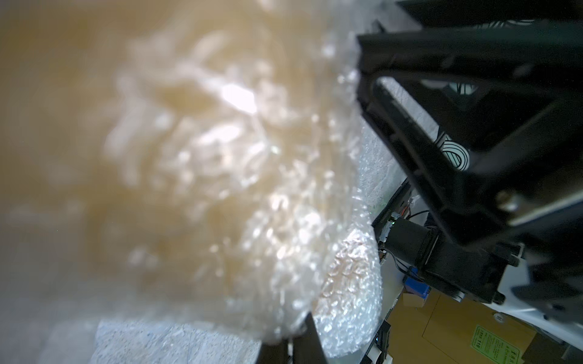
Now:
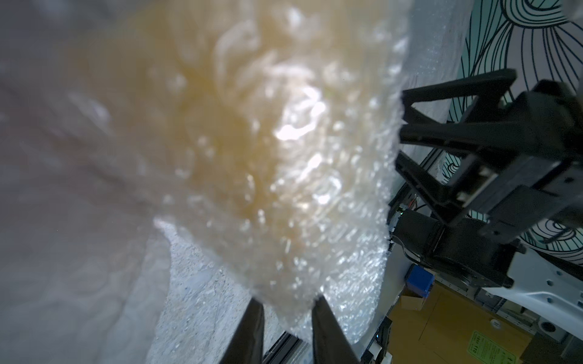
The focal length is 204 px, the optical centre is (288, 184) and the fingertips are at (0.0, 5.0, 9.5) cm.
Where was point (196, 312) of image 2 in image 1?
[163, 355]
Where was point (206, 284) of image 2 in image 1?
[172, 327]
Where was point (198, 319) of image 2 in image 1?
[166, 362]
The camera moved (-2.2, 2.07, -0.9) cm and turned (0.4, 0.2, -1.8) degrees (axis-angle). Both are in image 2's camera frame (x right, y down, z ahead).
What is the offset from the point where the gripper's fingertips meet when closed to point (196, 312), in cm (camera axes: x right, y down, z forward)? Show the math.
Match in image 1: (163, 355)
Lens distortion: small
Corrected for the turn = (163, 355) rotated by (-0.4, -0.2, 1.8) degrees = (156, 354)
Disparity in y = 354 - 312 = 42 px
Pixels from centre = 354 - 184 = 170 px
Depth = (focal length * move down - pixels from centre * move ahead) / disparity = (204 * 2.07 - 170 * (-0.9)) / 42 = (422.28 - (-153)) / 42 = 575.28 / 42 = 13.7 cm
Right of the camera ≈ -6.2 cm
Down from the camera ≈ 8.1 cm
From the fingertips = (right, down, depth) - fingertips = (-6.2, 8.1, 13.7) - (0.0, 5.0, 9.5) = (-6.2, 3.1, 4.2) cm
Would closing now pinch that exact spot? no
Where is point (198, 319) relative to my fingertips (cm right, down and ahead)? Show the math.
Match in image 1: (166, 362)
Lens distortion: small
Corrected for the turn = (166, 362) rotated by (-0.4, -0.2, 1.8) degrees = (159, 361)
Disparity in y = 361 - 319 = 42 px
Pixels from centre = 361 - 184 = 177 px
Depth = (focal length * move down - pixels from centre * move ahead) / disparity = (204 * 2.07 - 177 * (-0.9)) / 42 = (422.28 - (-159.3)) / 42 = 581.58 / 42 = 13.8 cm
Right of the camera ≈ -6.1 cm
Down from the camera ≈ 8.6 cm
From the fingertips = (right, down, depth) - fingertips = (-6.1, 8.6, 13.8) - (0.0, 5.0, 9.5) = (-6.1, 3.6, 4.3) cm
Would closing now pinch that exact spot? no
